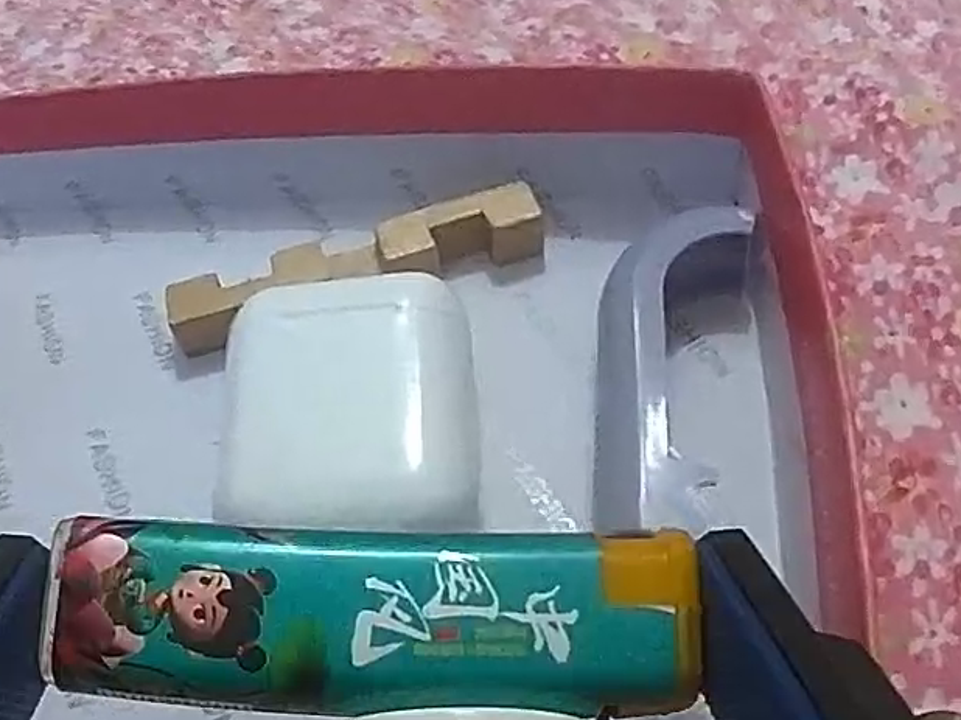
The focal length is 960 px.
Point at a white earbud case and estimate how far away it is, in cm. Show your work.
Location: (353, 391)
Edges: (229, 403), (478, 403)
Apparent span = 478 - 229 = 249 px
Real span ~ 4.1 cm
Distance = focal length * real span / apparent span = 960 * 4.1 / 249 = 15.8 cm
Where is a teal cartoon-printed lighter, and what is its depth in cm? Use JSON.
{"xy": [377, 624], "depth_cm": 10.5}
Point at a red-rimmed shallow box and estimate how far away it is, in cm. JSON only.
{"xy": [804, 336], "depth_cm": 14.2}
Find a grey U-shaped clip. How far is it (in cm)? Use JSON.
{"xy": [635, 361], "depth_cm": 15.2}
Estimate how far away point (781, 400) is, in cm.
15.1
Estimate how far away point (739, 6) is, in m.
0.30
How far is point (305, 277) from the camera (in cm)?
18.4
